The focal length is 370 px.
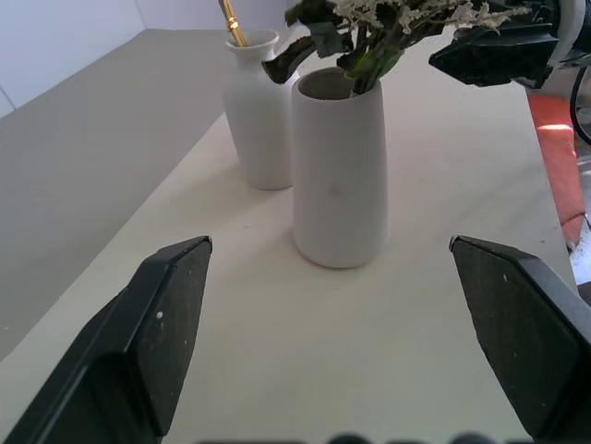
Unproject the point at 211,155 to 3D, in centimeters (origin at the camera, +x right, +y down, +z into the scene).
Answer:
(-9.4, -7.6, 40.7)

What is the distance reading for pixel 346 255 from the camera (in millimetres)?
267

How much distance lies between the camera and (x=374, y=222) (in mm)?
256

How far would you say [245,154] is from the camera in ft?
1.113

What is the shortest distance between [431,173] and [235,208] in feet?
0.639

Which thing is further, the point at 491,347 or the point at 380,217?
the point at 380,217

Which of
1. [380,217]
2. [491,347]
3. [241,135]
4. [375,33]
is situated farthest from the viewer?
[241,135]

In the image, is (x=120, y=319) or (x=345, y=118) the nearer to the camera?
(x=120, y=319)

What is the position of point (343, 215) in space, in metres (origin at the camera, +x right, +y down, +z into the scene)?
(0.032, -0.006, 0.246)

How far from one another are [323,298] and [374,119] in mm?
128

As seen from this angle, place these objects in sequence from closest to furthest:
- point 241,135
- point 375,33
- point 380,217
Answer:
point 375,33
point 380,217
point 241,135

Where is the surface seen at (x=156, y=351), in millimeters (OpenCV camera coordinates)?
(-25, 23, 65)

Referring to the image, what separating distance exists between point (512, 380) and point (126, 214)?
1.241 ft

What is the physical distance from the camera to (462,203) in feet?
1.073

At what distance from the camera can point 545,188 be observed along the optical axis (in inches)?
12.91

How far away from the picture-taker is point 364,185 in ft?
0.775

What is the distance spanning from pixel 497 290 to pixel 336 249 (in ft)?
0.601

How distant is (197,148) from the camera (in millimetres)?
415

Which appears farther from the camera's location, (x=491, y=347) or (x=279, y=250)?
(x=279, y=250)

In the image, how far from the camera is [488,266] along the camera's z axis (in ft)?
0.279

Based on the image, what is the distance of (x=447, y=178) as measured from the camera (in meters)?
0.352

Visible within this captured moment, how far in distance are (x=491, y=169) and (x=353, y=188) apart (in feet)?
0.652

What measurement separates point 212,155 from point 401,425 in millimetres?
319
